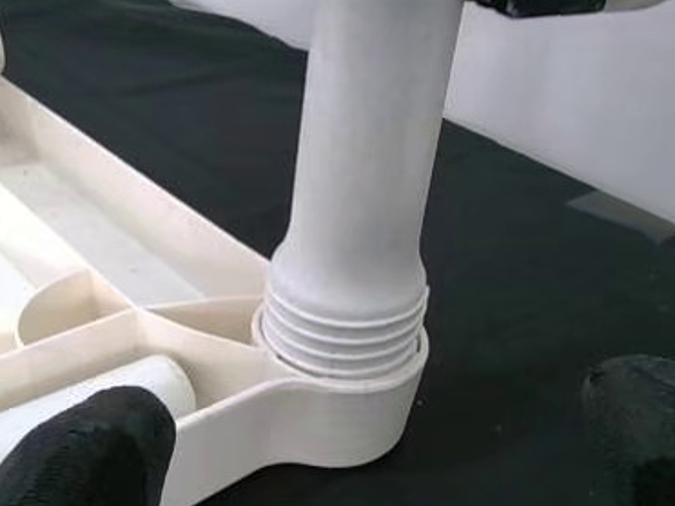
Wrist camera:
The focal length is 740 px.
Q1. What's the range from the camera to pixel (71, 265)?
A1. Around 26.0 centimeters

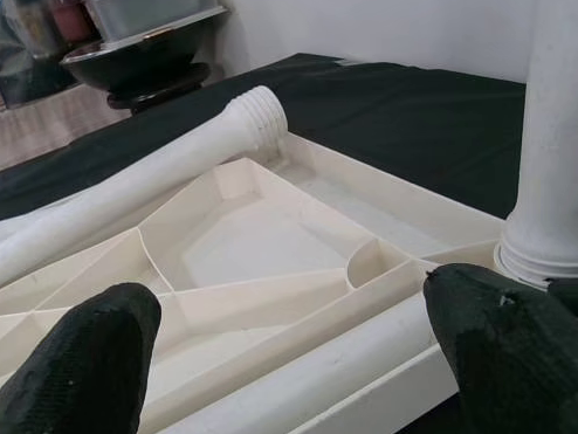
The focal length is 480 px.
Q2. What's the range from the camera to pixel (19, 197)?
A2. Around 57.0 centimeters

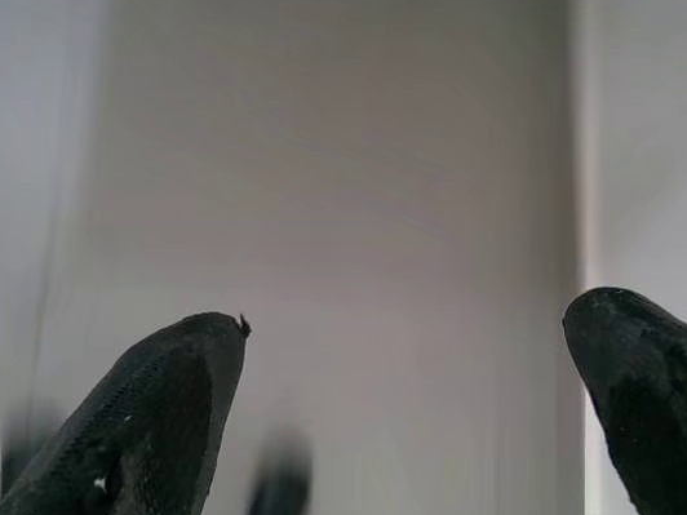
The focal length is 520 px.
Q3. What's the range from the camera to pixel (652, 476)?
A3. Around 7.1 centimeters

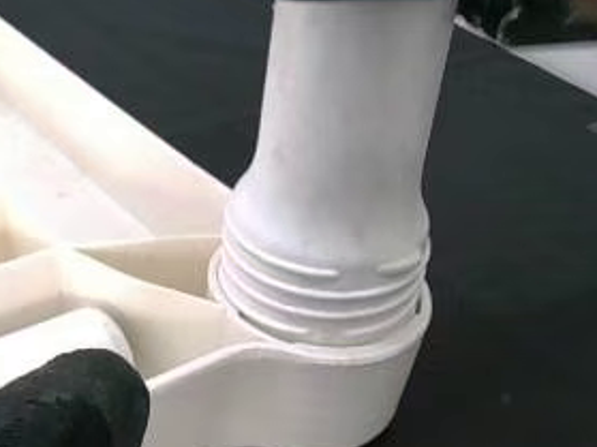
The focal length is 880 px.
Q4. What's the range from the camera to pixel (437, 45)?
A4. Around 17.7 centimeters

